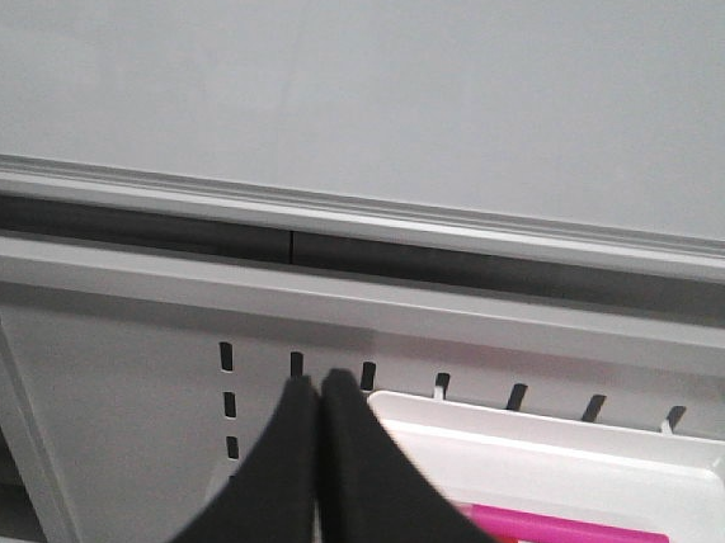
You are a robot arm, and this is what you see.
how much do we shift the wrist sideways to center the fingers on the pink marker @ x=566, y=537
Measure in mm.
111 millimeters right
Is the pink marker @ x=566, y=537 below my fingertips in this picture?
yep
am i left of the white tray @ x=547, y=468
yep
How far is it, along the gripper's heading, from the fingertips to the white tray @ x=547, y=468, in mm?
approx. 151 millimeters
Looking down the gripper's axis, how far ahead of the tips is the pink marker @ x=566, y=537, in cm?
approx. 11.9 centimeters
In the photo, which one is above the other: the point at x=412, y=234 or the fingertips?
the point at x=412, y=234
